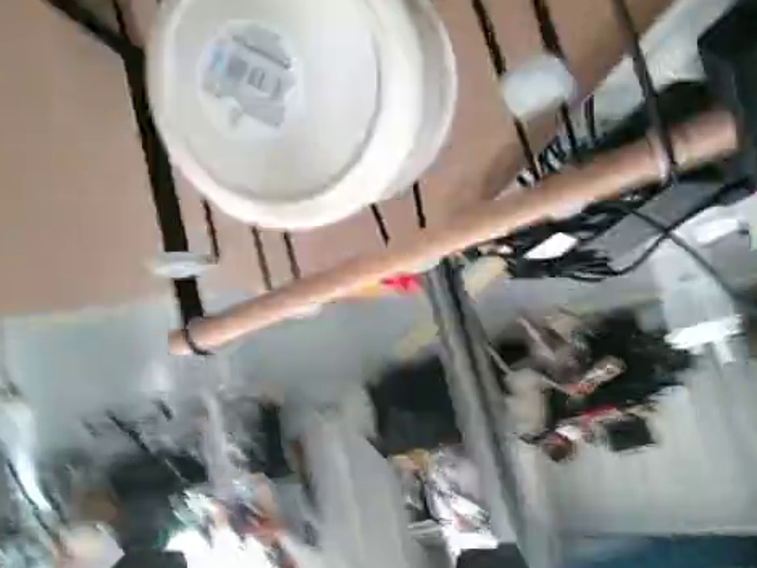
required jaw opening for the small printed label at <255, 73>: 32 mm
